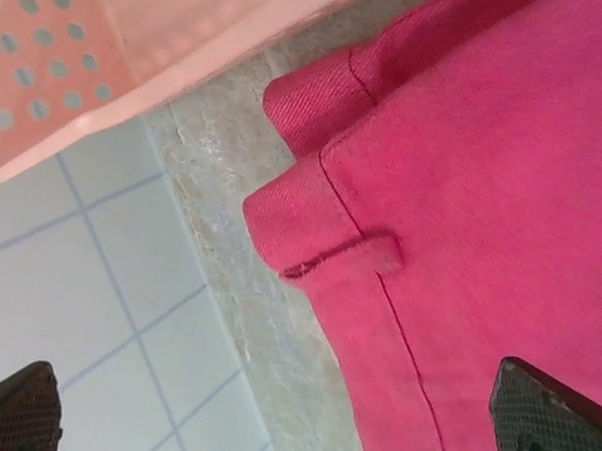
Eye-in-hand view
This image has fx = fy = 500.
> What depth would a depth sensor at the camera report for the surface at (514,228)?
Around 16.0 cm.
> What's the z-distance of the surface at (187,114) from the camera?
23.5 cm, roughly.
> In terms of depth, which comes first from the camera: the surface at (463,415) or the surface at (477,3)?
The nearer one is the surface at (477,3).
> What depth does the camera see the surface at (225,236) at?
The depth is 25.5 cm.
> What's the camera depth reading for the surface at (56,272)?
The camera is 27.3 cm from the surface at (56,272).
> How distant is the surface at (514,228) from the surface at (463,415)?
About 8.2 cm.
